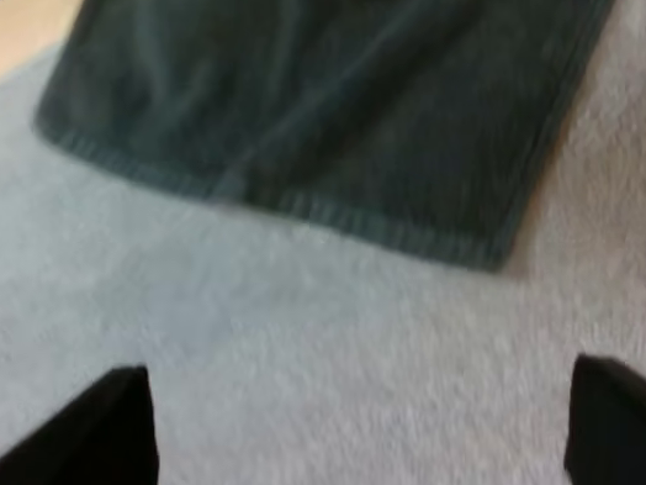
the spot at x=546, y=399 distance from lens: 27.8 centimeters
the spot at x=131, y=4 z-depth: 40.2 centimeters
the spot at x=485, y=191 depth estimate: 30.4 centimeters
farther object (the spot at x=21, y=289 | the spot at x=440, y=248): the spot at x=21, y=289
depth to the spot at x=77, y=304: 38.1 centimeters
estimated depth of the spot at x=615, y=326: 27.4 centimeters
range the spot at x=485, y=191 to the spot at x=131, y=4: 22.1 centimeters
